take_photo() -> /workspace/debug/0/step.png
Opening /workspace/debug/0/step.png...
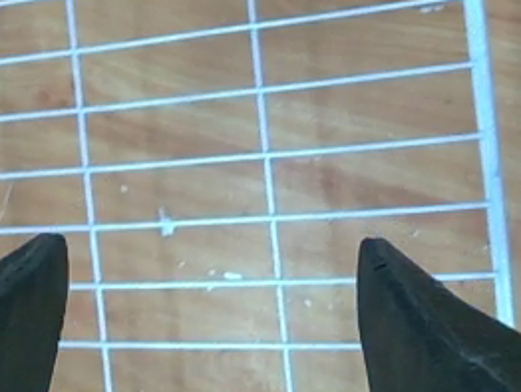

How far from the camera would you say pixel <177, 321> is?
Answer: 38.2 centimetres
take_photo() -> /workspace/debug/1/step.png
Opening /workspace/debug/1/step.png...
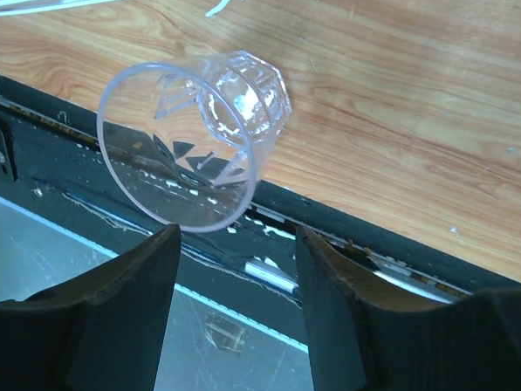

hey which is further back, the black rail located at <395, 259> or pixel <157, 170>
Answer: The black rail located at <395, 259>
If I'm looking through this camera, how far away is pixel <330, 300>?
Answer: 8.8 centimetres
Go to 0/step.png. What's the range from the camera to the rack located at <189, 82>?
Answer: 37.1 centimetres
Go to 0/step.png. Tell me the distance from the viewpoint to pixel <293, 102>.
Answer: 35.6 centimetres
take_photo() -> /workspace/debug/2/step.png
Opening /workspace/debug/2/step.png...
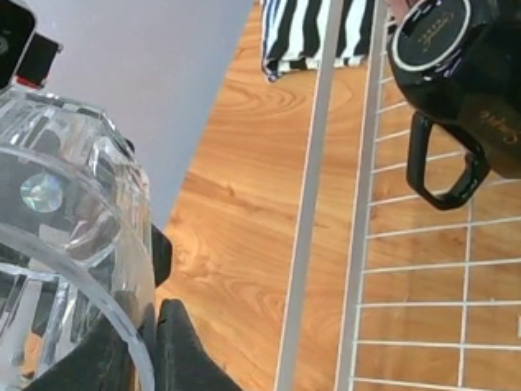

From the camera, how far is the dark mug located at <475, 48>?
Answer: 33.3 centimetres
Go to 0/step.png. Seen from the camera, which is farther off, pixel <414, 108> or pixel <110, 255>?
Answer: Pixel <110, 255>
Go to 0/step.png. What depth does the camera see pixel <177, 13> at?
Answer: 37.0 centimetres
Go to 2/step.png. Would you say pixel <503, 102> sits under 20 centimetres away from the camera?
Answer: No
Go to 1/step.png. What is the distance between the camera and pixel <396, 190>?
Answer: 22.2 centimetres
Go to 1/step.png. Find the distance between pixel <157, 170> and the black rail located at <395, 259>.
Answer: 18.5 centimetres
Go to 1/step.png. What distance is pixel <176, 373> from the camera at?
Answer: 44.7 centimetres
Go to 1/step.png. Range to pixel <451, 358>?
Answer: 4.2 centimetres
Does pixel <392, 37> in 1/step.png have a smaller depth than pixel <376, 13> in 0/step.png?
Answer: Yes
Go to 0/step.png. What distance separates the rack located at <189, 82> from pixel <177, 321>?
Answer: 11.7 centimetres
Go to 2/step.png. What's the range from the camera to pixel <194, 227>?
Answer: 75.7 centimetres
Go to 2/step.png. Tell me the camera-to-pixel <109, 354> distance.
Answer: 10.3 centimetres
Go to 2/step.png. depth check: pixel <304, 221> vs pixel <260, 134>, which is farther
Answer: Pixel <260, 134>
